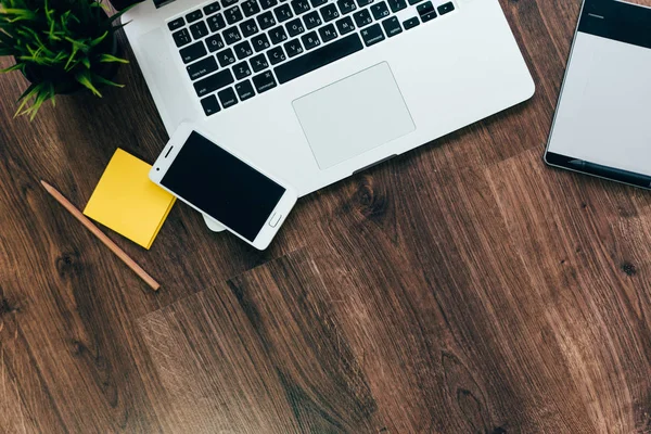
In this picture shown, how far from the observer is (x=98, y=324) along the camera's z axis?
70 cm

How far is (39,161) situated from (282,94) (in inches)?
13.2

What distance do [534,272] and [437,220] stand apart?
145 millimetres

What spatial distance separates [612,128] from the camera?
689 millimetres

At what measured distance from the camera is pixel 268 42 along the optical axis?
66cm

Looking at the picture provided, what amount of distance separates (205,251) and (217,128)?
161mm

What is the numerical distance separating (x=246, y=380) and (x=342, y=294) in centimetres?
17

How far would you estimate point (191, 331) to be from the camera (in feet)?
2.30

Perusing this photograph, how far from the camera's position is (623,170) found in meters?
0.69

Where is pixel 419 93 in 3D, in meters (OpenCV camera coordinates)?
(0.12, -0.16, 0.67)

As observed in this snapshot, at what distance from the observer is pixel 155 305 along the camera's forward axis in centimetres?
70

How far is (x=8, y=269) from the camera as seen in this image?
70 cm

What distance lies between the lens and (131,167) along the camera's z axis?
70cm

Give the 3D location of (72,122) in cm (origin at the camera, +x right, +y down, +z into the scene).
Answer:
(-33, -13, 70)

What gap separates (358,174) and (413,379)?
0.92 ft

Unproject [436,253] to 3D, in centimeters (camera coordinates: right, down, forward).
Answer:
(15, 5, 71)

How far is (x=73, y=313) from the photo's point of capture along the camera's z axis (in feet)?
2.29

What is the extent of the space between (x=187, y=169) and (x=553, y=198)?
0.48m
